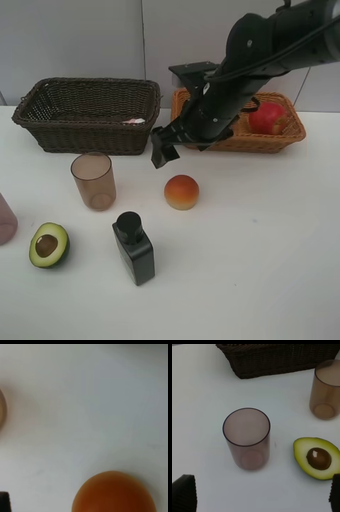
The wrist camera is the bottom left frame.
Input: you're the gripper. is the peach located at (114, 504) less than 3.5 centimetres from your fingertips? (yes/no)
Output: no
